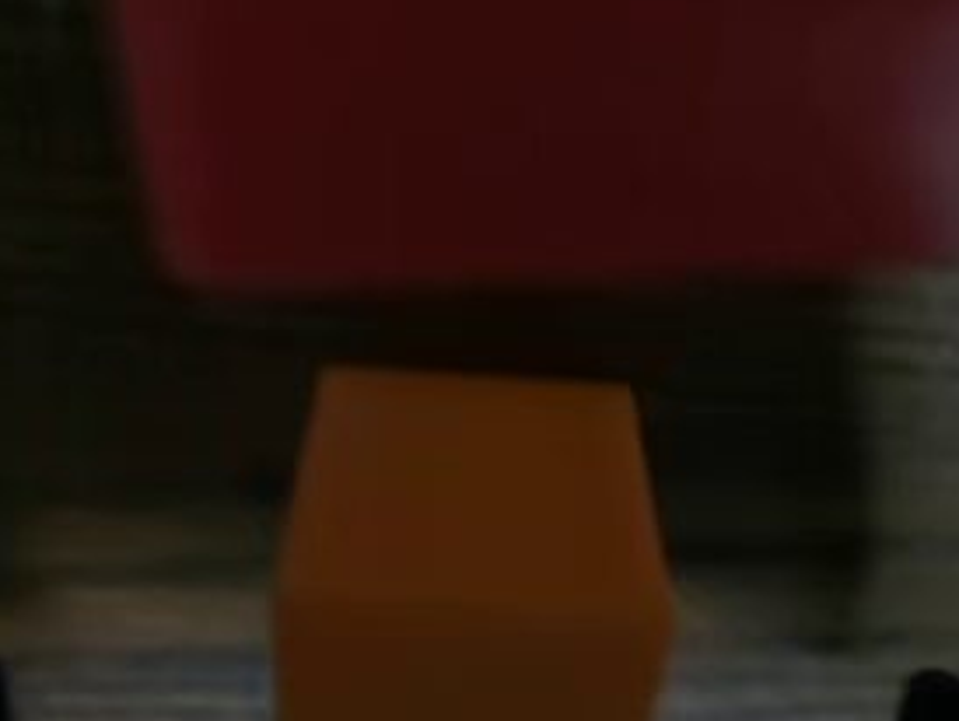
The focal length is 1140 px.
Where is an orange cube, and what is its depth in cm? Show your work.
Position in the image: (470, 614)
Edges: (273, 600), (674, 628)
Span in the image = sqrt((674 - 273)**2 + (628 - 600)**2) = 402 px
Physical span ~ 2.5 cm
Depth = focal length * physical span / span in the image = 1140 * 2.5 / 402 = 7.1 cm
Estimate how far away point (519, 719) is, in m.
0.074
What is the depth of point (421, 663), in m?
0.073
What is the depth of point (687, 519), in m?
0.101
